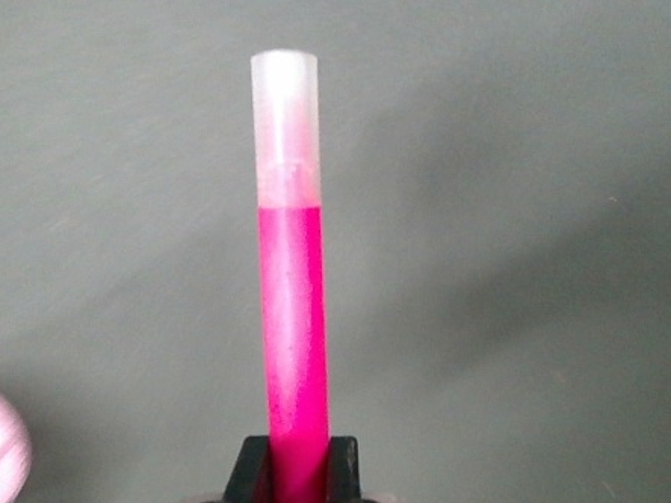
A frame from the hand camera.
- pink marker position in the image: (293, 346)
